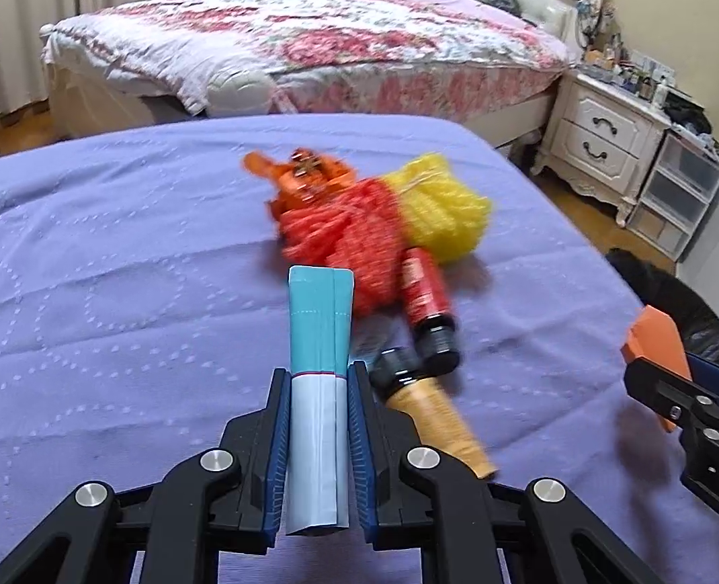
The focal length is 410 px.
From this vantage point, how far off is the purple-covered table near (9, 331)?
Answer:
16.4 centimeters
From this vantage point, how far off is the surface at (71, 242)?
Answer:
22.0 centimeters
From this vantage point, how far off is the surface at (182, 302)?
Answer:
20.1 centimeters
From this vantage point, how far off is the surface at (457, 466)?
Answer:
7.8 centimeters
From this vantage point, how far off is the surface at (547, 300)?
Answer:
23.8 centimeters
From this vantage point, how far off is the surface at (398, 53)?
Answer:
76.8 centimeters
